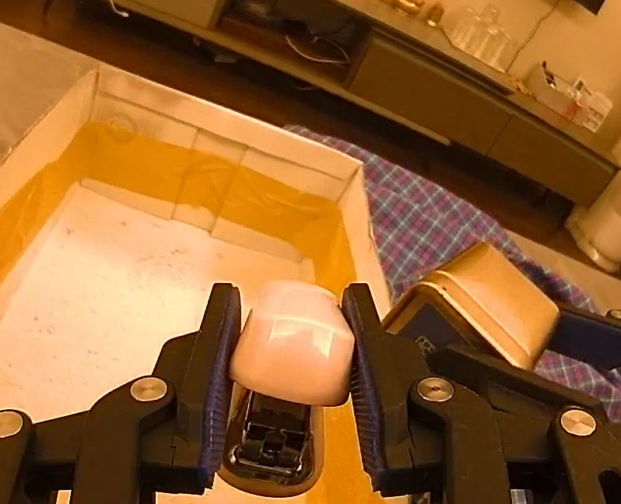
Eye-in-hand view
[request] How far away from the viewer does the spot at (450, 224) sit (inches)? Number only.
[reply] 21.7
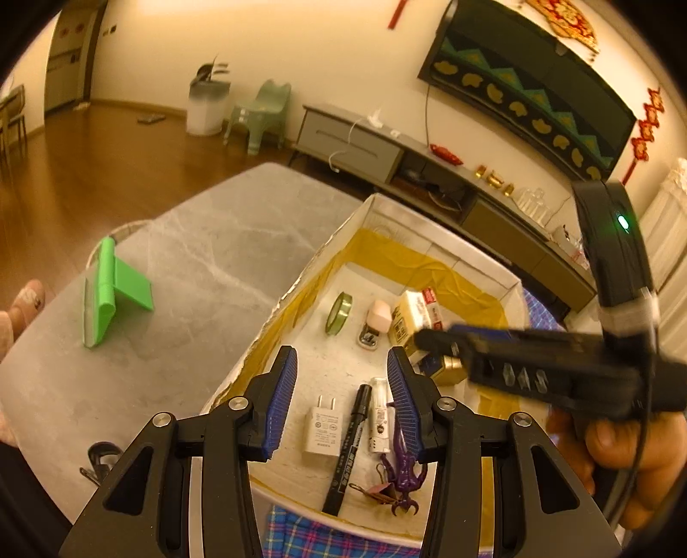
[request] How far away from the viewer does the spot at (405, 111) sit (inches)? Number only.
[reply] 55.4
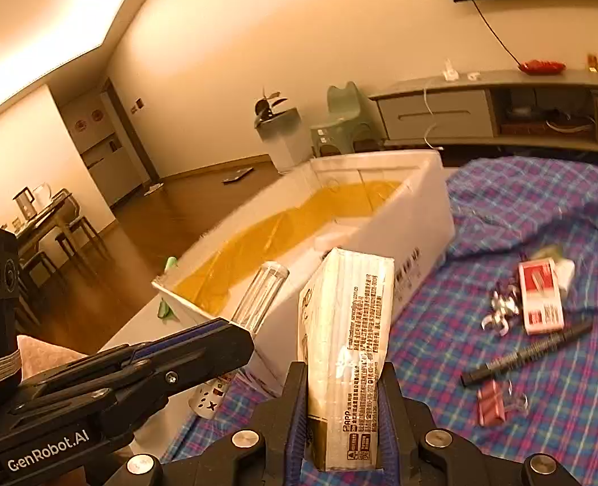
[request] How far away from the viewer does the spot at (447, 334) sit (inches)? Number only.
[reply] 12.1
